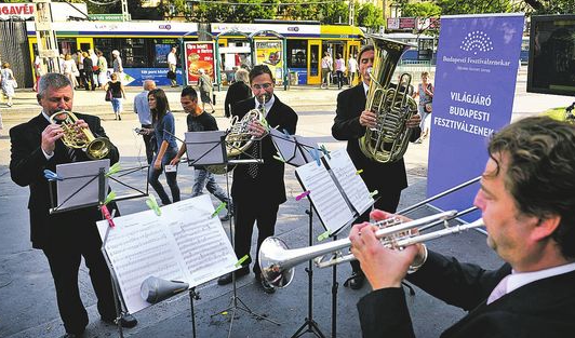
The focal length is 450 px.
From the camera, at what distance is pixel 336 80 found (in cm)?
2602

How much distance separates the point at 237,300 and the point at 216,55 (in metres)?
18.6

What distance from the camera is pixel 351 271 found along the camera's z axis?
16.0 feet

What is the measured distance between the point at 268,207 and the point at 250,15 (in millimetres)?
44714

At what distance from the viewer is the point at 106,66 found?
72.0ft

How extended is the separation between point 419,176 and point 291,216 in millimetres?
3228

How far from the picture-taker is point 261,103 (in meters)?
4.58

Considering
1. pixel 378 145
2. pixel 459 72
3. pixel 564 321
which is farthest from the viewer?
pixel 459 72

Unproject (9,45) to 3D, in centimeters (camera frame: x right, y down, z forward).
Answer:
(-1301, -576, 2151)

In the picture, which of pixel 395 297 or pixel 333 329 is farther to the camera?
pixel 333 329

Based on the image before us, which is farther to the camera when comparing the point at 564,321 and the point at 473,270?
the point at 473,270

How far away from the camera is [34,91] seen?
22266 mm

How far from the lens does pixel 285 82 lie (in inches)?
933

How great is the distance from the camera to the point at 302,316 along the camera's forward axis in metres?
4.10

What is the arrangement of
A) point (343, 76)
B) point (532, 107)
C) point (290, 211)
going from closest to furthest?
point (290, 211) < point (532, 107) < point (343, 76)

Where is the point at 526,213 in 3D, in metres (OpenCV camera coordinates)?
(0.71, 0.13, 1.30)

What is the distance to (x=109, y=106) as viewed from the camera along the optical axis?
59.9ft

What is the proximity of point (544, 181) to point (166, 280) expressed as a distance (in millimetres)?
1937

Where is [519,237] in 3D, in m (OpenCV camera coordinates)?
(0.71, 0.21, 1.33)

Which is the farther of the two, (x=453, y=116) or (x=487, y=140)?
(x=453, y=116)

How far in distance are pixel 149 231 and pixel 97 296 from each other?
1955 millimetres

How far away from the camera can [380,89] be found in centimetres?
423

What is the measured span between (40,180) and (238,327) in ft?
6.69
